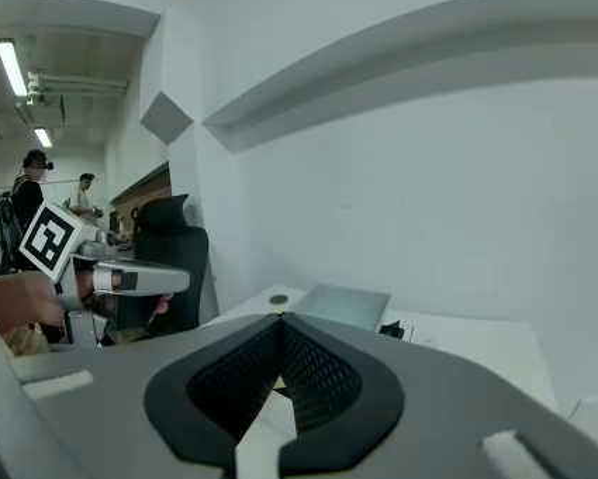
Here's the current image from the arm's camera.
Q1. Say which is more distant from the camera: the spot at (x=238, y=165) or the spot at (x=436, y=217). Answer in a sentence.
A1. When the spot at (x=238, y=165) and the spot at (x=436, y=217) are compared by camera distance, the farther is the spot at (x=238, y=165).

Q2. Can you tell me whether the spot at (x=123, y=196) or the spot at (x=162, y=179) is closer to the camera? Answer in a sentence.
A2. Between the spot at (x=162, y=179) and the spot at (x=123, y=196), the nearer to the camera turns out to be the spot at (x=162, y=179).

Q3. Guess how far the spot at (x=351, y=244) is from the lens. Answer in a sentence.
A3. As far as I can tell, the spot at (x=351, y=244) is 69.8 centimeters from the camera.

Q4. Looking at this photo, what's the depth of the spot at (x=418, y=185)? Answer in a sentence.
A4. The camera sees the spot at (x=418, y=185) at a depth of 52.5 centimeters.

